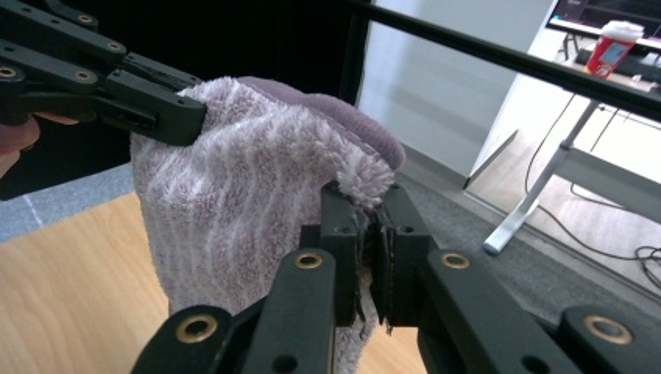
how much deeper in the frame is point (17, 200) than point (106, 315)
Measure in meters.
Answer: 0.937 meters
how much deeper in the frame is the red cup at (616, 41) than point (21, 38)
Measure in meters.
Answer: 0.732 meters
how much deeper in the frame is point (560, 164) than point (549, 70)
Measure in meters.
Answer: 0.544 meters
how much deeper in the frame is point (635, 16) than point (415, 289)
Measure in meters.
Answer: 0.930 meters
what is distance between point (560, 164) and the red cup at (616, 41)
Measure in meters.
Answer: 0.628 meters
How far is point (635, 16) away from point (415, 289) in meters?
Answer: 1.400 meters
